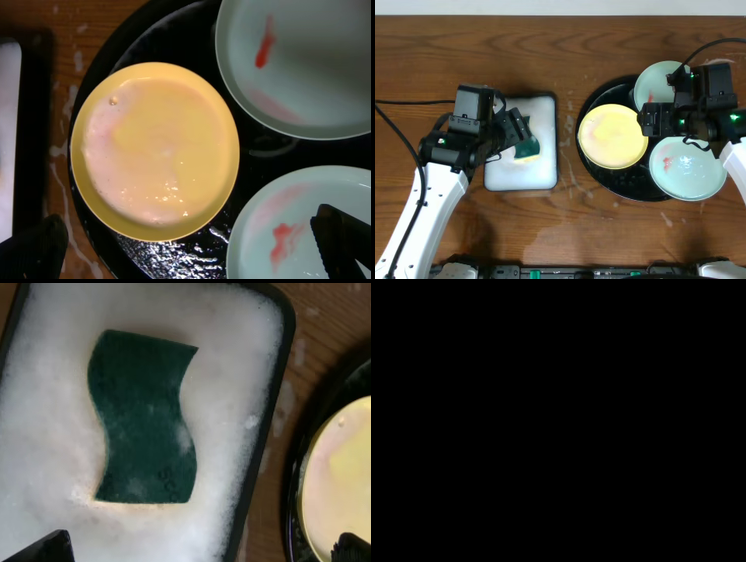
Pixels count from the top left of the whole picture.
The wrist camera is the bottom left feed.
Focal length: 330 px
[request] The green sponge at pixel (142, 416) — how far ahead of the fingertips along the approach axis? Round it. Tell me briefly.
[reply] 13 centimetres ahead.
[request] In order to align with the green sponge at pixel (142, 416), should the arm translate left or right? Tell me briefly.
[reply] Left, no doubt.
